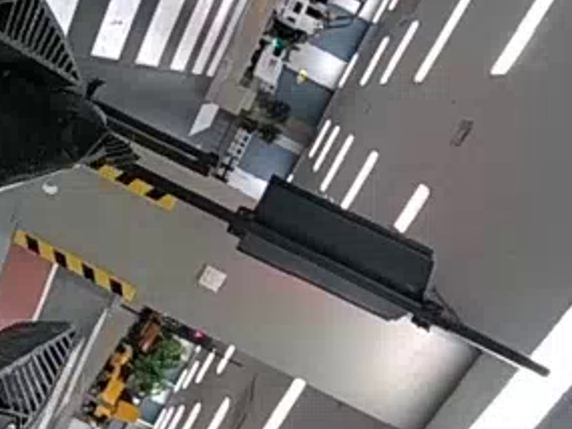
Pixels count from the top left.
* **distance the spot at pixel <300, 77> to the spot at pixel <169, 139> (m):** 10.93
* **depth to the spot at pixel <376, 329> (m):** 2.49
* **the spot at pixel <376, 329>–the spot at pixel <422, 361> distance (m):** 0.33
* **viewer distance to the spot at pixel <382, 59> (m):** 9.12
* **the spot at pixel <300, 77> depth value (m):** 12.86
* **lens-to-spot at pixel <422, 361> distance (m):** 2.56
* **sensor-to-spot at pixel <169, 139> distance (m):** 2.60
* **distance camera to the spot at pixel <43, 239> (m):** 2.34
